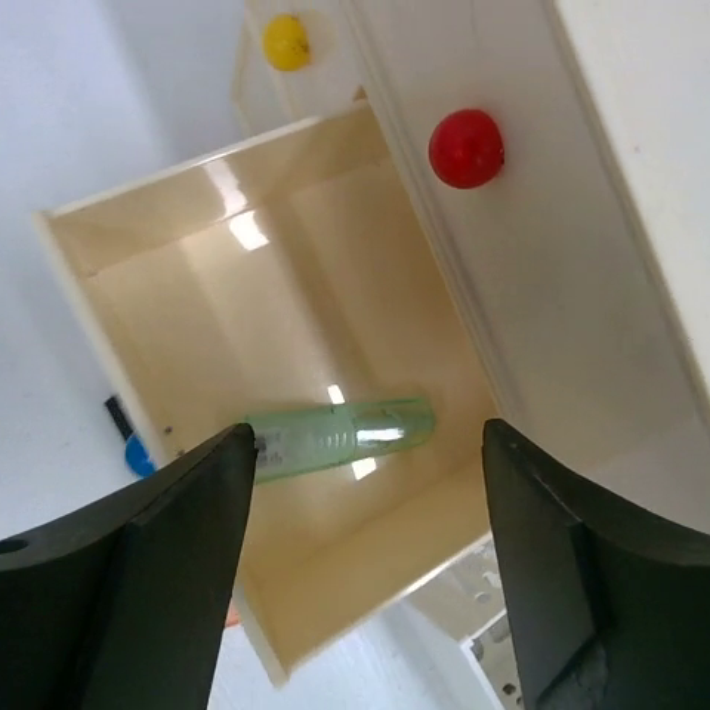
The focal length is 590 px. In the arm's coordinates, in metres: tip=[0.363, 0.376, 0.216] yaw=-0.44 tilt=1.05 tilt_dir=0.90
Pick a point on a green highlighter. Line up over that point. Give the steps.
Green highlighter: at (343, 435)
Spot straight below the gripper: (294, 435)
Offset right in the image ~ 0.020 m
Offset up in the image ~ 0.000 m
Image right, in the arm's axes = (cos(yaw), sin(yaw)) = (cos(-0.44), sin(-0.44)) = (0.905, -0.426)
Image up, in the arm's axes = (-sin(yaw), cos(yaw)) = (0.426, 0.905)
Move = offset right * image right + offset up * image up = 0.020 * (0.905, -0.426) + 0.000 * (0.426, 0.905) = (0.018, -0.009) m
Goal = tip + move = (0.363, 0.376) + (0.018, -0.009) = (0.381, 0.367) m
Length of the move = sqrt(0.018**2 + (-0.009)**2) = 0.02012 m
Lined up to begin with (within 0.02 m)? 0.02012 >= 0.02, so no
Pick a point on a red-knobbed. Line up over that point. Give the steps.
Red-knobbed: at (468, 148)
Spot straight below the gripper: (294, 435)
Offset right in the image ~ 0.017 m
Offset up in the image ~ 0.068 m
Image right, in the arm's axes = (cos(yaw), sin(yaw)) = (cos(-0.44), sin(-0.44)) = (0.905, -0.426)
Image up, in the arm's axes = (-sin(yaw), cos(yaw)) = (0.426, 0.905)
Move = offset right * image right + offset up * image up = 0.017 * (0.905, -0.426) + 0.068 * (0.426, 0.905) = (0.044, 0.054) m
Goal = tip + move = (0.363, 0.376) + (0.044, 0.054) = (0.407, 0.430) m
Length of the move = sqrt(0.044**2 + 0.054**2) = 0.070 m
Lined up to begin with (within 0.02 m)? 0.070 >= 0.02, so no
